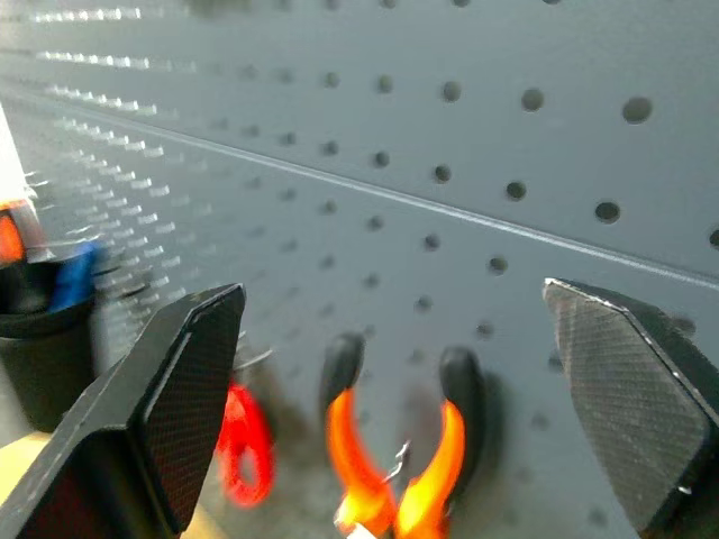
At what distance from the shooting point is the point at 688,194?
0.351ft

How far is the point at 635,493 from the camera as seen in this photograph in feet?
0.233

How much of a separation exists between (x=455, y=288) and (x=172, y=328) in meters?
0.105

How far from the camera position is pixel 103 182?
1.068ft

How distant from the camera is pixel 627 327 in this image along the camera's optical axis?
73 mm

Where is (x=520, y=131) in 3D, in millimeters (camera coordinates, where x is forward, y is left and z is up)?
(127, -48, 39)

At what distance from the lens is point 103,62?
273 millimetres

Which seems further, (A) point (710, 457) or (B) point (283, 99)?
(B) point (283, 99)

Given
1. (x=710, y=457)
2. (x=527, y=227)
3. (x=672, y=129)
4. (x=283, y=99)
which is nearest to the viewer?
(x=710, y=457)

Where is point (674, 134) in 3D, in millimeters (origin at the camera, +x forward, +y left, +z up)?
(105, -78, 32)

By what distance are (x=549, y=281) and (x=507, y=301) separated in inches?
1.66

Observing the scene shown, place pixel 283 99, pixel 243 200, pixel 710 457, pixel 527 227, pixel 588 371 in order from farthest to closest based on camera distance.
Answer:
1. pixel 243 200
2. pixel 283 99
3. pixel 527 227
4. pixel 588 371
5. pixel 710 457

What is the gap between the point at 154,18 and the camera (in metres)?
0.224

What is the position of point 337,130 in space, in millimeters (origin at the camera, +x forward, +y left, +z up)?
(171, 6, 53)

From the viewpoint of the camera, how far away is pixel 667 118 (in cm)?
10.5

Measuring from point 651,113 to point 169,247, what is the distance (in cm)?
26.3

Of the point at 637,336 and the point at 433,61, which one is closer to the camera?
the point at 637,336

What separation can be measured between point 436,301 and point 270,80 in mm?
115

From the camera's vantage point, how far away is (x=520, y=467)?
0.157 meters

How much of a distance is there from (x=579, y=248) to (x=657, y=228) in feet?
0.064

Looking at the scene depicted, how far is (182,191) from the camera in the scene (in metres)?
0.255

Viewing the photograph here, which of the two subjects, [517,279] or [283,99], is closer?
[517,279]
